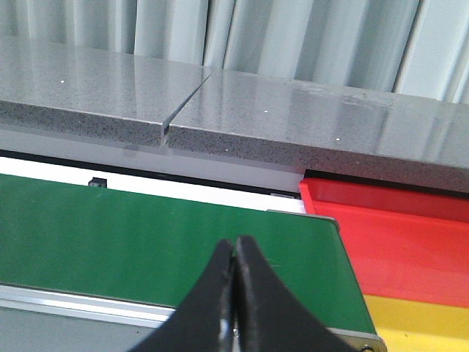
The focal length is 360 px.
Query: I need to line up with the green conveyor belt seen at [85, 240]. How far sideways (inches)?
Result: Around 5.0 inches to the left.
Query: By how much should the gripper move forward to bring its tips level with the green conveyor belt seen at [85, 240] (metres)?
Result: That'd be 0.166 metres.
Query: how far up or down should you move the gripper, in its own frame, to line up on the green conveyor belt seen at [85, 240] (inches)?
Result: It's 3.7 inches down in the gripper's frame.
